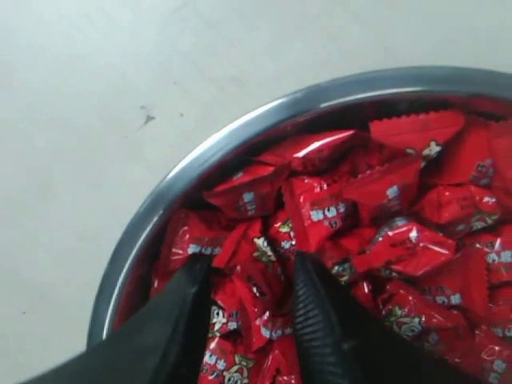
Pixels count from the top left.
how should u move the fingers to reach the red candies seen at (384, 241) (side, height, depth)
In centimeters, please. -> 4.8 centimeters right, 0.0 centimeters up and 2.3 centimeters forward.
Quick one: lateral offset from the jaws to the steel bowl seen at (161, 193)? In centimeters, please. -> Probably 3.1 centimeters left.
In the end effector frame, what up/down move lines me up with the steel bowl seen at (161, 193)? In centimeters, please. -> Approximately 1.9 centimeters up.
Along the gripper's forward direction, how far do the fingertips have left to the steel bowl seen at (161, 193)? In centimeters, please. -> Estimated 2.4 centimeters.
